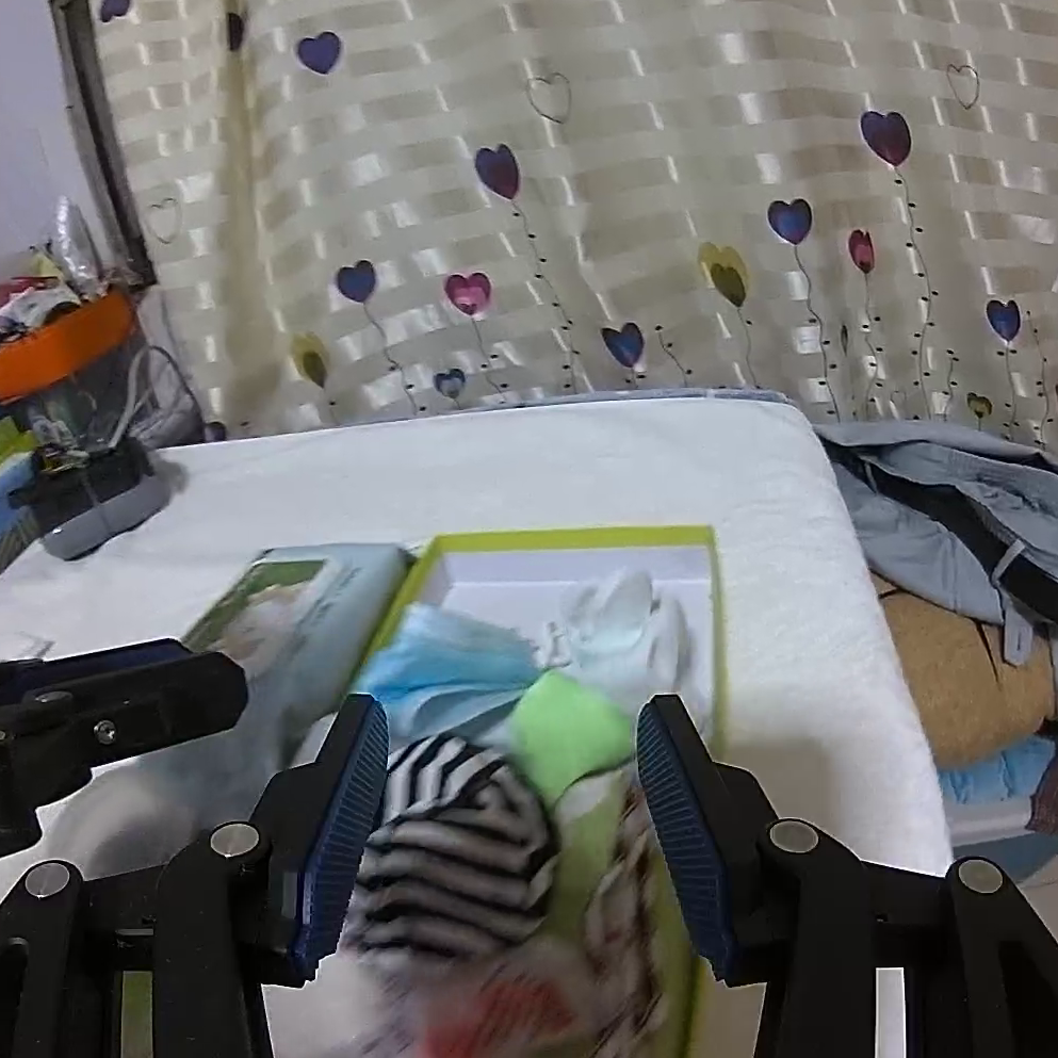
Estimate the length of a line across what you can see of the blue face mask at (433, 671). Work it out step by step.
Physical span ≈ 5.0 cm
Opposite edges: (392, 638), (498, 723)
Apparent span = √((498 − 392)² + (723 − 638)²) = 136 px
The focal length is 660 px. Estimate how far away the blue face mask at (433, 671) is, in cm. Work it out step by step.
Depth = focal length × physical span / apparent span = 660 × 5.0 / 136 = 24.3 cm
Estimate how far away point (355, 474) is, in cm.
52.5
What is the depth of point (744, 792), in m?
0.087
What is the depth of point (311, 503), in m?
0.504
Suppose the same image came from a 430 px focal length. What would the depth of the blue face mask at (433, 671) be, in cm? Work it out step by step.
Depth = focal length × physical span / apparent span = 430 × 5.0 / 136 = 15.8 cm
